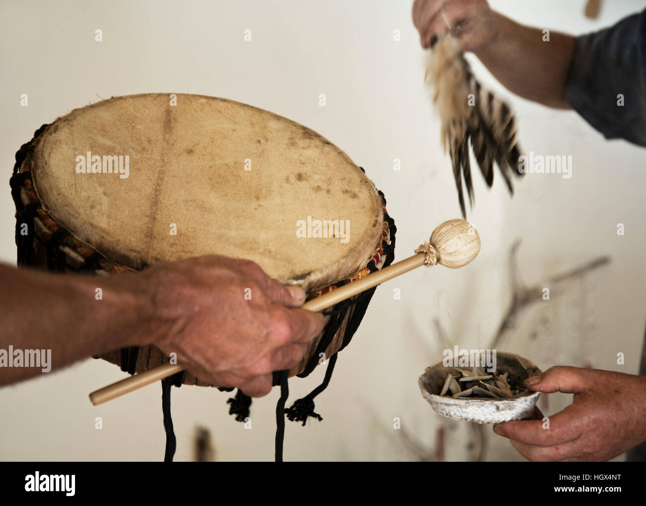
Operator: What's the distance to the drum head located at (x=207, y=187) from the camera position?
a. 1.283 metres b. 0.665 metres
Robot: b. 0.665 metres
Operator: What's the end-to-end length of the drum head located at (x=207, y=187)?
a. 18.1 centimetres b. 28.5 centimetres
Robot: b. 28.5 centimetres
